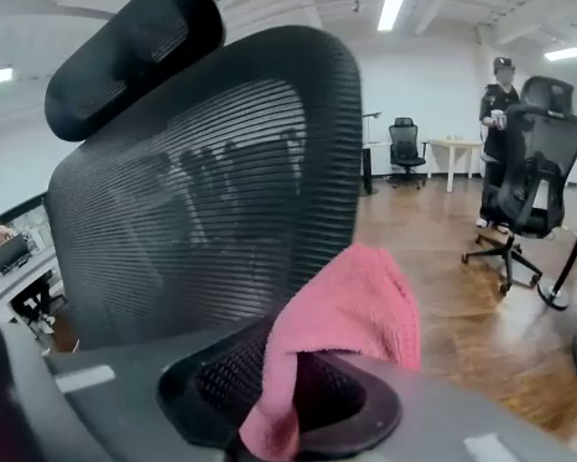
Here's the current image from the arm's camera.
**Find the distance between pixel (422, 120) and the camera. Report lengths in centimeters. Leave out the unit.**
253.2

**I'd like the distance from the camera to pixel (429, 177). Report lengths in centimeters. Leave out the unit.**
301.3

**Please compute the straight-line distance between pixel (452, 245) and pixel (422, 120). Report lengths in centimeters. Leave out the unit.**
248.7

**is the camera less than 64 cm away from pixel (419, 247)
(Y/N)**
N

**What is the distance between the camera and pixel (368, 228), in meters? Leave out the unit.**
1.903

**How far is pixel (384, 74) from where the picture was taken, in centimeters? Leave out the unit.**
238.5

